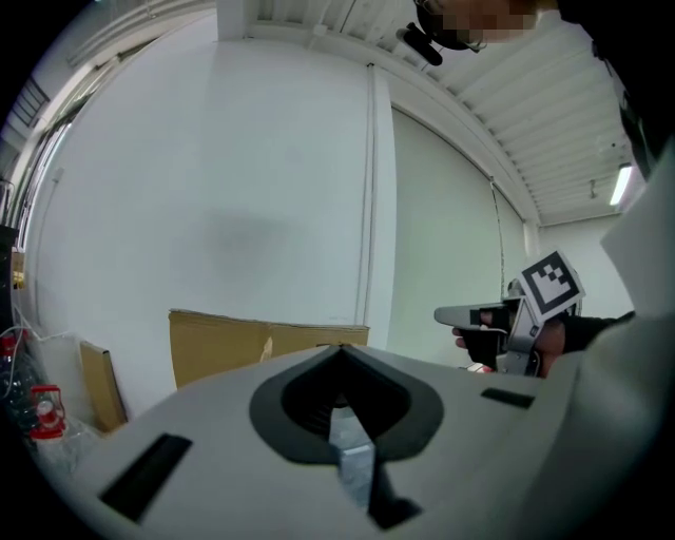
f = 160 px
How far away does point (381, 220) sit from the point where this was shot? 554 mm
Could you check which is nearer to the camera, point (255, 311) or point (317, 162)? point (255, 311)
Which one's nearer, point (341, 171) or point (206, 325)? point (206, 325)
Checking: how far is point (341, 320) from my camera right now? 509 mm
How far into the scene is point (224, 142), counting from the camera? 396 mm
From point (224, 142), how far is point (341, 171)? 441 mm
